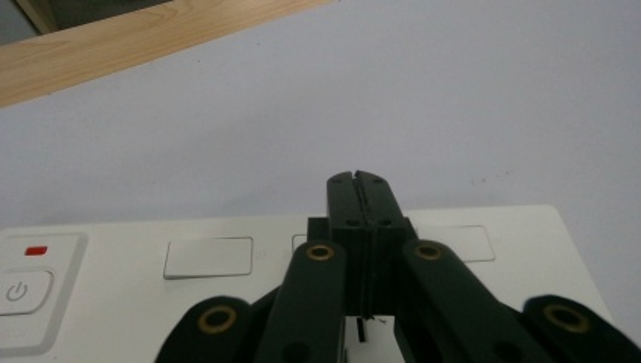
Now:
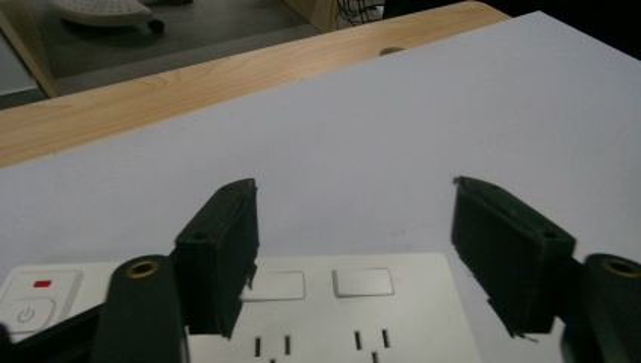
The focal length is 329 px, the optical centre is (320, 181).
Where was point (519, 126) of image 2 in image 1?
[617, 47]
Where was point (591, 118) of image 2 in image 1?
out of view
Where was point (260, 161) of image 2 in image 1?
[297, 97]
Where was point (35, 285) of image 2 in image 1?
[27, 252]
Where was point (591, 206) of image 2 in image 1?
out of view
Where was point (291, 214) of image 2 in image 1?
[340, 160]
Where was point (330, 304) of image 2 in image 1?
hidden
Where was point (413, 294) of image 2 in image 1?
[521, 258]
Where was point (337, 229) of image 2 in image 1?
[401, 177]
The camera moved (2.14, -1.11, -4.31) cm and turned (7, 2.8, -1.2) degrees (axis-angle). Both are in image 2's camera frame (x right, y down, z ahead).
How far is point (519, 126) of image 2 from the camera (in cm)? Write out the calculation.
Same point in image 1: (617, 47)
Lens distortion: small
Without the rotation = (617, 47) rotated by (-7, -2.8, 1.2) degrees = (581, 102)
Disparity in x = 581 − 519 = 62 px
Pixels from centre = 581 − 320 = 261 px
Depth = (focal length × move right − pixels from centre × move ahead) / disparity = (329 × 2.14 − 261 × (-4.31)) / 62 = (704.06 − (-1124.91)) / 62 = 1828.97 / 62 = 29.5 cm
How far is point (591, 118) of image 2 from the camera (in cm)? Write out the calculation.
Same point in image 1: out of view, so can't triangulate
Estimated depth ≈ 31.3 cm
